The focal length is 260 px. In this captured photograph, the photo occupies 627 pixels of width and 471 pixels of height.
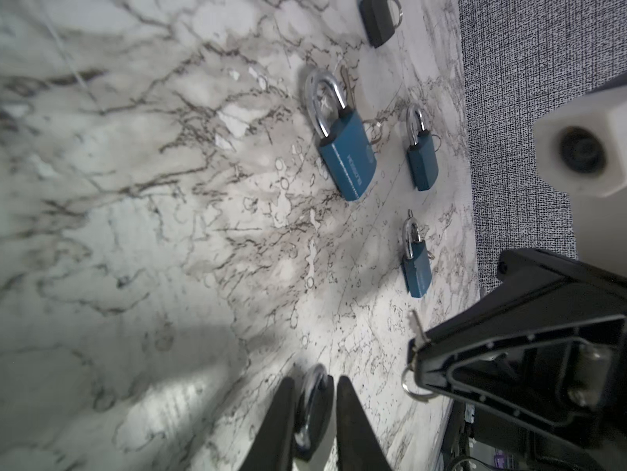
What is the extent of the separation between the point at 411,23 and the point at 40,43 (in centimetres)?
30.9

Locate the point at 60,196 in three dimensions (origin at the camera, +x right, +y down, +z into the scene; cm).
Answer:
(-6.1, -0.9, 6.4)

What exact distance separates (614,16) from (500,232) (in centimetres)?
34.9

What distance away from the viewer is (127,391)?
0.236 feet

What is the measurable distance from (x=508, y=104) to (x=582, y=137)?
52.1cm

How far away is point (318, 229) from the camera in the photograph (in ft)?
0.46

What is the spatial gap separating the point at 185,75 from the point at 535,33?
63.7 cm

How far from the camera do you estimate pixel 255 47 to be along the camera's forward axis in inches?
4.43

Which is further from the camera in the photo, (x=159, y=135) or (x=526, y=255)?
(x=526, y=255)

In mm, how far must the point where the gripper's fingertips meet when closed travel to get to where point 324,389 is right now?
25

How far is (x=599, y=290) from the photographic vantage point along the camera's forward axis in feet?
0.36

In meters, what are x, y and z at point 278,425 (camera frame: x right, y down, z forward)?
(-0.010, 0.050, 0.073)

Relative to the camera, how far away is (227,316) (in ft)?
0.32

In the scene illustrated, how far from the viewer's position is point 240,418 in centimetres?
9.8

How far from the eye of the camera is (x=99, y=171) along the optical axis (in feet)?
0.23

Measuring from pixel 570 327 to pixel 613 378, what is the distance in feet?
0.08

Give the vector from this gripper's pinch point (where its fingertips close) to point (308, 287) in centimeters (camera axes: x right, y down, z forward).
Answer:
(-0.2, -2.9, 3.9)

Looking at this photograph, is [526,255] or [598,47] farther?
[598,47]

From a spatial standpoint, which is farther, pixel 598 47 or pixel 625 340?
pixel 598 47

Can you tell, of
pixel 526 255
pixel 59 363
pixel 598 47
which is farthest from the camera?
pixel 598 47

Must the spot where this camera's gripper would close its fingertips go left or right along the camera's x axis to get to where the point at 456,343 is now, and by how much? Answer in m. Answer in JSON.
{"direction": "right", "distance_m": 0.062}

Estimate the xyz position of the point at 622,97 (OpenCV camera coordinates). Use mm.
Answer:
(106, -44, 90)

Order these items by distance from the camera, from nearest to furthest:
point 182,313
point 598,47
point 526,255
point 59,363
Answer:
1. point 59,363
2. point 182,313
3. point 526,255
4. point 598,47

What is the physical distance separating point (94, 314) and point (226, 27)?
10.2 cm

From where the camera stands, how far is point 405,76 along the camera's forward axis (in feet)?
0.82

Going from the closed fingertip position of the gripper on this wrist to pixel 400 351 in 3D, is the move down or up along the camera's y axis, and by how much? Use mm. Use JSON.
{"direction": "down", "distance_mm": 37}

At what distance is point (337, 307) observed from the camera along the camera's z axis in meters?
0.15
